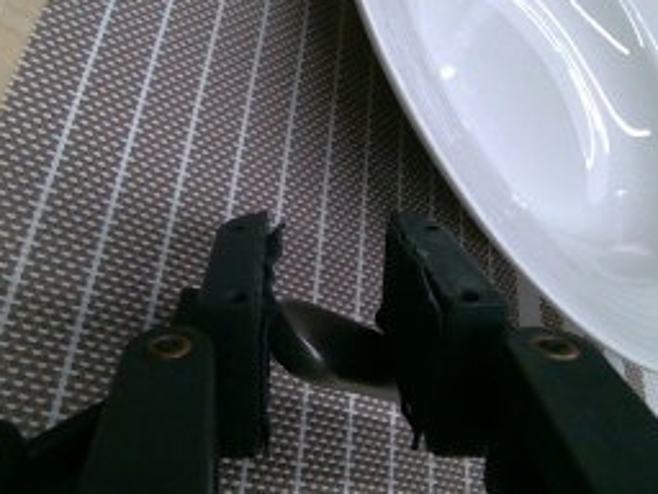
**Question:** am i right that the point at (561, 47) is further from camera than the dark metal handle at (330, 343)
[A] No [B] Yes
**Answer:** B

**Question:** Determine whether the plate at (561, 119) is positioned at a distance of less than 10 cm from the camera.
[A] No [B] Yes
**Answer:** A

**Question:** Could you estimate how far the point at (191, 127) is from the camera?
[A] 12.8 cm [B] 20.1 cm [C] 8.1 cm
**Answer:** A

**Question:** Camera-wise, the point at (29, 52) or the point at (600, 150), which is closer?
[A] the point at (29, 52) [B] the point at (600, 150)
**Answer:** A

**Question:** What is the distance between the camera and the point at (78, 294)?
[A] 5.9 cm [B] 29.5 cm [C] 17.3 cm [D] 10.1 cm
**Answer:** D

